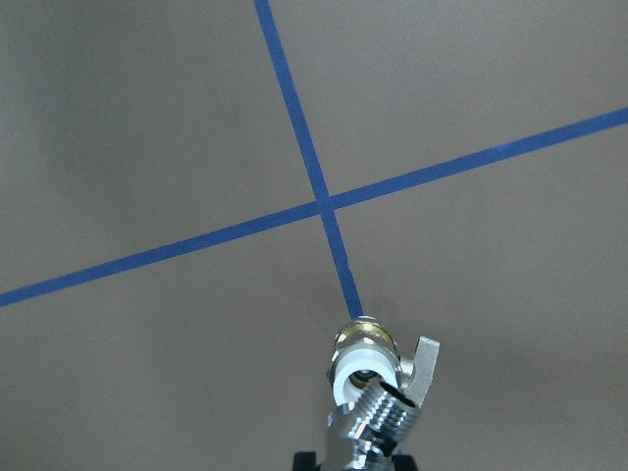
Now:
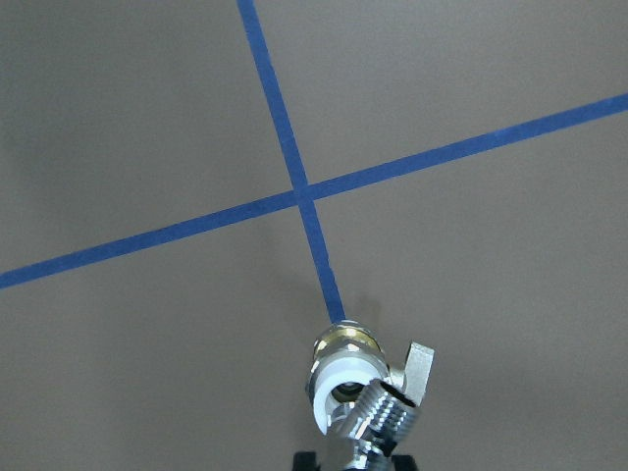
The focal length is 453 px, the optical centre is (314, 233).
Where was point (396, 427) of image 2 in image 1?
moved
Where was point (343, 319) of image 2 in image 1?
[361, 315]
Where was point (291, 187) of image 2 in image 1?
[314, 198]
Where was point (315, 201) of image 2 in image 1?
[335, 211]
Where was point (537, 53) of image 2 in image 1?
[537, 74]
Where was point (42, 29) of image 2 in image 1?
[95, 62]
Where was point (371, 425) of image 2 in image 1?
moved
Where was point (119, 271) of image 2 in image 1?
[164, 273]
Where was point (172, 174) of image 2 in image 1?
[209, 187]
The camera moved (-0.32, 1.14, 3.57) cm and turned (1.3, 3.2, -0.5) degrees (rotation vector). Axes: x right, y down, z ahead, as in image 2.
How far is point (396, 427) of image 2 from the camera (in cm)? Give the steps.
Match in image 1: it moved, so can't triangulate
Depth ≈ 13.0 cm
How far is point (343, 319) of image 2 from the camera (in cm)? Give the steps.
Match in image 1: (361, 315)
Lens distortion: small
With the camera's turn undone = (361, 315) rotated by (-1.3, -3.2, 0.5) degrees = (335, 326)
Parallax in x = 335 - 343 = -8 px, too small to triangulate
Depth ≈ 29.0 cm
